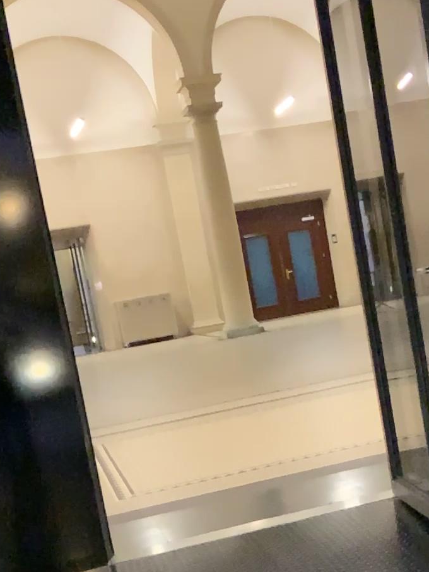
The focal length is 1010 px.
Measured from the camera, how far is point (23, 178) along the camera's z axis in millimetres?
4002

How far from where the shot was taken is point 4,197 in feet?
13.0

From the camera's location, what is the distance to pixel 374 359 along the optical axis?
460 centimetres

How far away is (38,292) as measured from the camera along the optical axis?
401 centimetres

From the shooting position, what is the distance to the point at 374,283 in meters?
4.44

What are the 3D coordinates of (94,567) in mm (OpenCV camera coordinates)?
(-475, 1111, 3950)

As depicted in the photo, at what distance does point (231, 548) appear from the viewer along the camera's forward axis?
4.22 m

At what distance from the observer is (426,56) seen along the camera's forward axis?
3.22 m

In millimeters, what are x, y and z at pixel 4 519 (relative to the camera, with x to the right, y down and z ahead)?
(-824, 919, 3966)

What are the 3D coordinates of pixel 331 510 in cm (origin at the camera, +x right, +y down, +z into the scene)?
(54, 104, 457)

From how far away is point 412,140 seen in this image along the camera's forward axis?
424 cm

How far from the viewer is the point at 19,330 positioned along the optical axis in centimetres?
397
